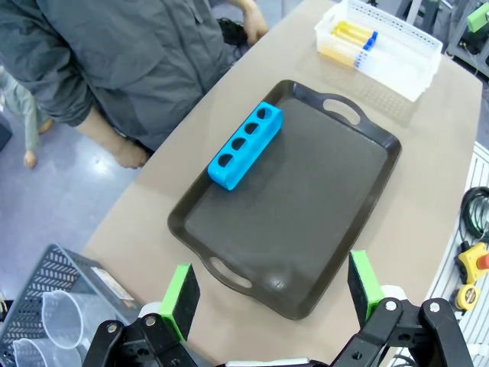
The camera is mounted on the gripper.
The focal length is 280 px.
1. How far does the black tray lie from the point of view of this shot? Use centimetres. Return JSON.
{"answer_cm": 46.8}
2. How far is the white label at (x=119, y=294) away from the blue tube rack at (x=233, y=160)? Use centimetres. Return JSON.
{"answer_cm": 29.6}
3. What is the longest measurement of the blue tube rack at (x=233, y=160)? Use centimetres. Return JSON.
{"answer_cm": 17.2}
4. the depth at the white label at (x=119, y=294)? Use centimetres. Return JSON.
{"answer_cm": 40.3}
